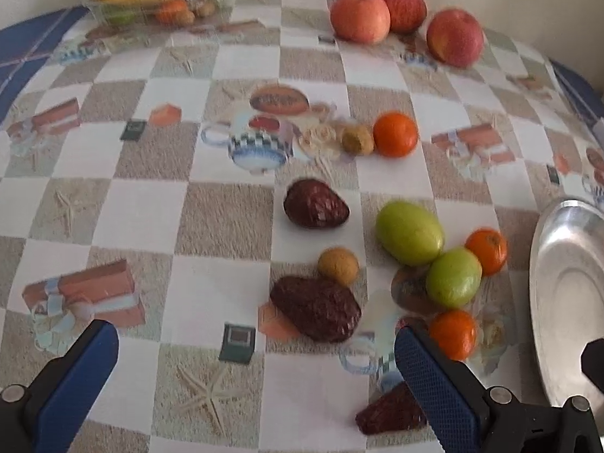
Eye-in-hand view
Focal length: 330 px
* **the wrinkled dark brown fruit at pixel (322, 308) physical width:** 3.4 cm.
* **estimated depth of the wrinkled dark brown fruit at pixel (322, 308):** 17.9 cm.
